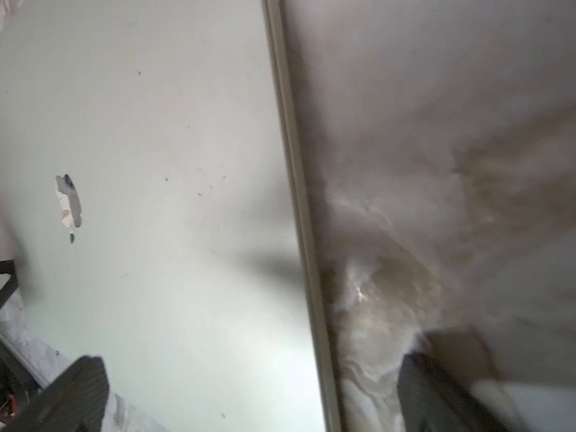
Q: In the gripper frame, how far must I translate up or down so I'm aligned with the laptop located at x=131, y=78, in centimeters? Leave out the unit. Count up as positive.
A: 5.7
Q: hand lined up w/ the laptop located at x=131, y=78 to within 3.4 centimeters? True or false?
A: False
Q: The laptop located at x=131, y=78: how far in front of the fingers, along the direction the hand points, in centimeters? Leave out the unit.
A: 7.9
